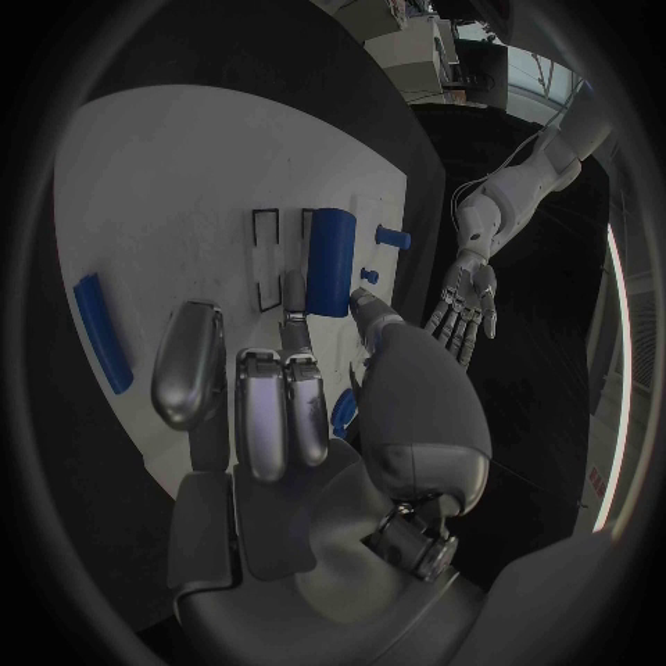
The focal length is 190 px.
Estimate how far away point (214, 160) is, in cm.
8.0
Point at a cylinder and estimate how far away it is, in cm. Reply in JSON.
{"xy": [333, 229], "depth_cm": 11.3}
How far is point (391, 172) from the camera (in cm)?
22.2
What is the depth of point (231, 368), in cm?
13.0
